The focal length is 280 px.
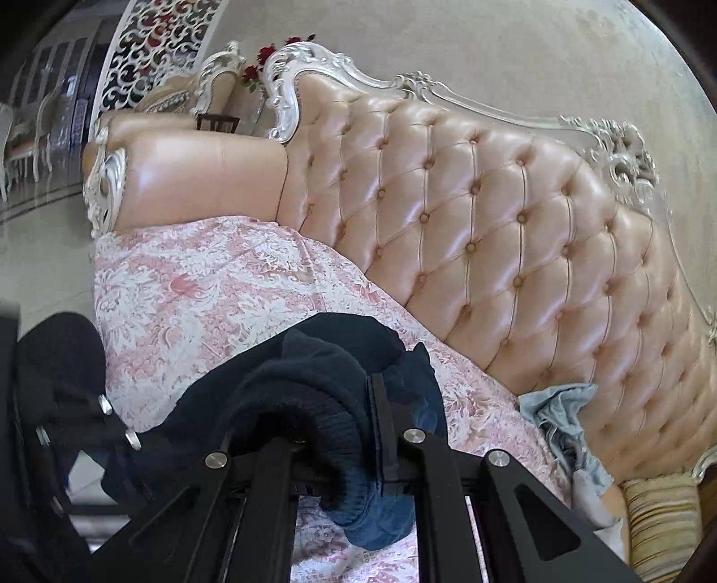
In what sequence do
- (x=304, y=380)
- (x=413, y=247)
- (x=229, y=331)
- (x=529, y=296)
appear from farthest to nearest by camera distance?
(x=413, y=247) > (x=529, y=296) > (x=229, y=331) > (x=304, y=380)

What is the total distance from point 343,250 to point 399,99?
552 mm

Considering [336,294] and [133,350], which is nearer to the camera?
[133,350]

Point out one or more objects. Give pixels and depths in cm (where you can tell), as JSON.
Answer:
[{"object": "light blue garment", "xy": [560, 411], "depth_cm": 47.0}, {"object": "sofa backrest", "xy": [493, 215], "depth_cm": 55.4}, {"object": "striped cushion", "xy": [658, 520]}]

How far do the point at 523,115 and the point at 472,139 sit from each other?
28.1cm

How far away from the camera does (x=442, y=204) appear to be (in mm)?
614

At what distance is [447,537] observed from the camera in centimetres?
4.1

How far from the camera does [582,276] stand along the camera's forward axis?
463 mm

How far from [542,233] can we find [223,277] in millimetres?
659

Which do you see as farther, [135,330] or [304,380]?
[135,330]

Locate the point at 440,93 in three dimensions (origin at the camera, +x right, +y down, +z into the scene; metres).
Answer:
(0.293, -0.729, 0.692)

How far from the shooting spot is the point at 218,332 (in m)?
0.34

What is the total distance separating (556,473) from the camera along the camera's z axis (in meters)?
0.36

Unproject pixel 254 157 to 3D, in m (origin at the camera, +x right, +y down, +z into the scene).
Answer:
(-0.294, -0.446, 0.693)

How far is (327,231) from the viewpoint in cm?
78.1

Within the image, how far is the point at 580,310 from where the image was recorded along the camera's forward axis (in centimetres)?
47.7

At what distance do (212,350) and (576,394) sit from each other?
0.73 m

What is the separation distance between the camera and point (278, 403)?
3.50 inches
